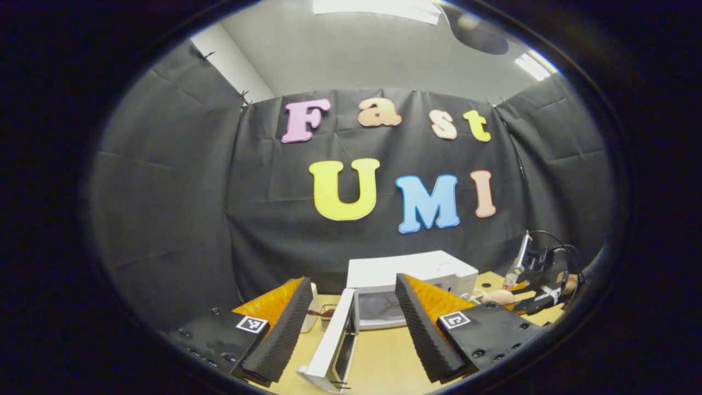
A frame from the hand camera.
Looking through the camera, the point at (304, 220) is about 806 mm away.
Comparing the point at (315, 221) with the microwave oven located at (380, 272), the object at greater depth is the point at (315, 221).
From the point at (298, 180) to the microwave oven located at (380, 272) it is 615 mm.
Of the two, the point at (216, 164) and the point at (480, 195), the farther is the point at (480, 195).
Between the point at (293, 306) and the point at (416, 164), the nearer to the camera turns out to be the point at (293, 306).
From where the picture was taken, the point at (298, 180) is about 845 mm away.
